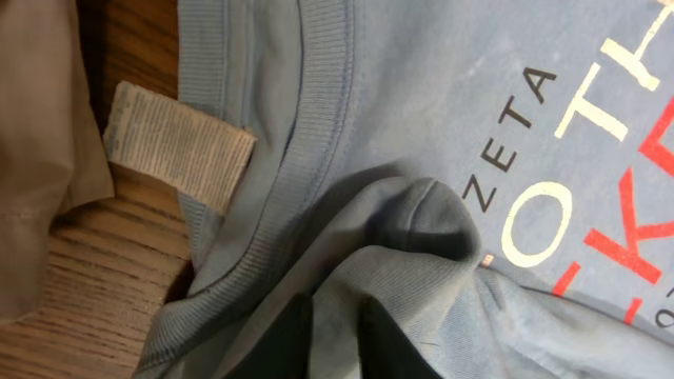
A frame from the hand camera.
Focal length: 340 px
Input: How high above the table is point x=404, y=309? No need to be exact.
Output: 40 mm
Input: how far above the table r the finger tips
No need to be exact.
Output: 39 mm
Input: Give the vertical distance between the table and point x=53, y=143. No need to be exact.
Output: 25 mm
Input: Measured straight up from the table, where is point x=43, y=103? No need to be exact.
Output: 27 mm
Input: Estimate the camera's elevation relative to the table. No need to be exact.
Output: 122 mm
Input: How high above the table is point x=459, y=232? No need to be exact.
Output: 34 mm
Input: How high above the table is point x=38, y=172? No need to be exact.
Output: 28 mm
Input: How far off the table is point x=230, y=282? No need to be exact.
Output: 17 mm
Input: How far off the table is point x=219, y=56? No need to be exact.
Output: 0 mm
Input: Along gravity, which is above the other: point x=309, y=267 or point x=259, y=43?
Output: point x=309, y=267
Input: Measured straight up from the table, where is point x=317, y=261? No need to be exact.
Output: 20 mm
